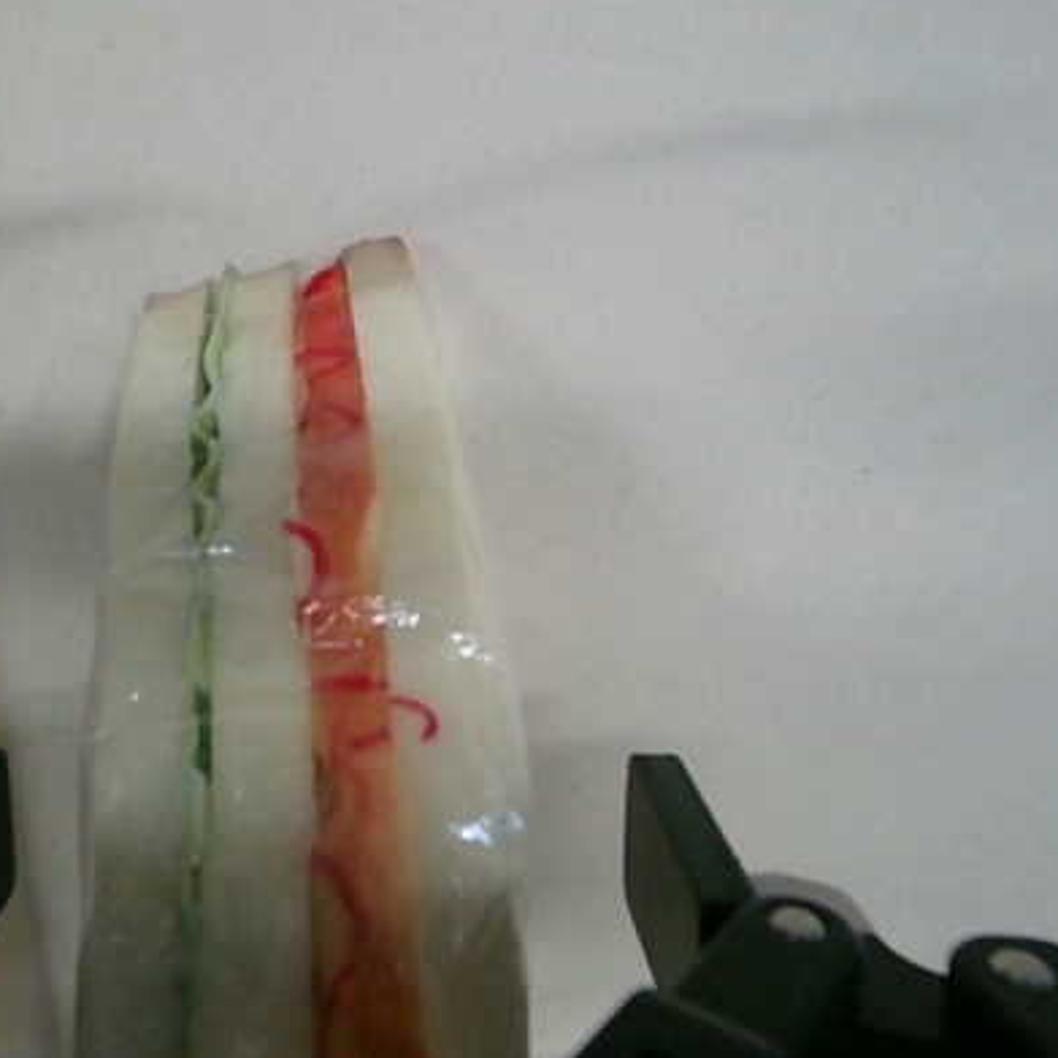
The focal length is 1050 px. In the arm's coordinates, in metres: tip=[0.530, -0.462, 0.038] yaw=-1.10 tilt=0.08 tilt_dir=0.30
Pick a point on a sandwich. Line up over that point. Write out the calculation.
Sandwich: pixel (304, 696)
Spot straight below the gripper: (327, 772)
Offset right in the image ≈ -0.001 m
Offset up in the image ≈ 0.023 m
Image right, in the arm's axes = (cos(yaw), sin(yaw)) = (cos(-1.10), sin(-1.10)) = (0.454, -0.891)
Image up, in the arm's axes = (-sin(yaw), cos(yaw)) = (0.891, 0.454)
Move = offset right × image right + offset up × image up = -0.001 × (0.454, -0.891) + 0.023 × (0.891, 0.454) = (0.020, 0.011) m
New position = tip + move = (0.530, -0.462) + (0.020, 0.011) = (0.550, -0.451) m
Length of the move = √(0.020² + 0.011²) = 0.023 m
Lined up to begin with (within 0.02 m)? 0.023 ≥ 0.02, so no
